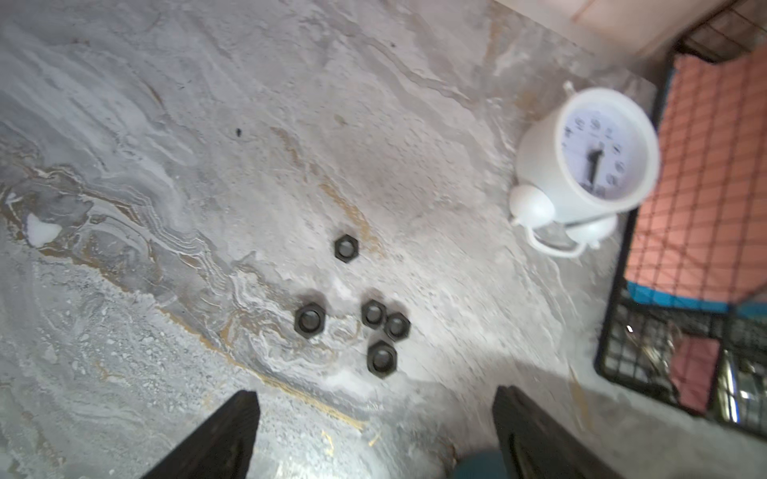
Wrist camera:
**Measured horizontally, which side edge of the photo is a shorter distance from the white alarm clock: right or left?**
right

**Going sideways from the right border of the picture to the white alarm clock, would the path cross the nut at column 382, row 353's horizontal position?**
no

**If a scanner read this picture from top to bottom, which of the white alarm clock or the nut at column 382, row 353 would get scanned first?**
the white alarm clock

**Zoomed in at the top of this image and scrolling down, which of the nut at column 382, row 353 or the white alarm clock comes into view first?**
the white alarm clock

